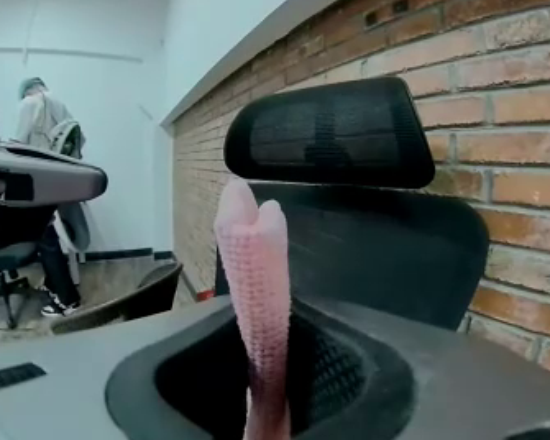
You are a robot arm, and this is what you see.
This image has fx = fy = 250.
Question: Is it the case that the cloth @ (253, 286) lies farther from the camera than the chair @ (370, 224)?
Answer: no

